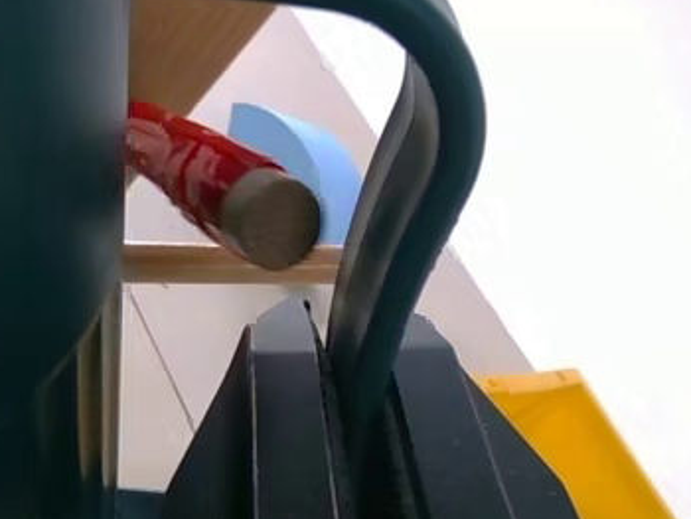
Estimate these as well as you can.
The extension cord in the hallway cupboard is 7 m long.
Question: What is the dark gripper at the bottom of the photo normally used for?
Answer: It is normally used for grasping and holding things.

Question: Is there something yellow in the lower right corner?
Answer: Yes, there is.

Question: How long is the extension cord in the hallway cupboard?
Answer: The extension cord is 7 m long.

Question: What is the depth value of the spot at [220, 196] (centimeters)?
Answer: about 7 cm

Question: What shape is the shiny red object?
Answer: The shiny red object is shaped like a cylinder.

Question: Quick sanity check: the spot at pixel [439, 409] more than 3 cm out from the camera? (Y/N)
Answer: Y

